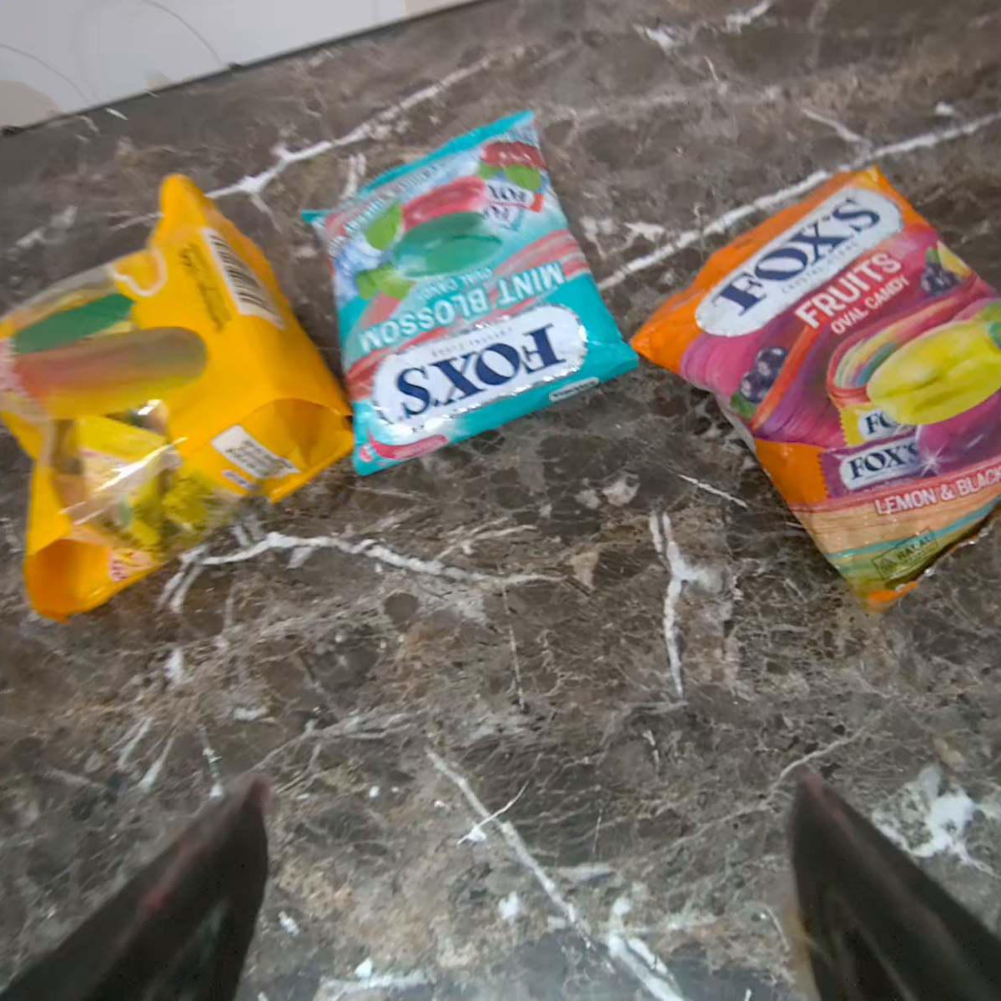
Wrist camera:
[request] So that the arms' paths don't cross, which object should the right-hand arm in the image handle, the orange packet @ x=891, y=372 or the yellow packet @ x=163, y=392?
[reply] The orange packet
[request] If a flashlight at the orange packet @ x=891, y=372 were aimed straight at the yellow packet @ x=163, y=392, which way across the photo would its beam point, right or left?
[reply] Left
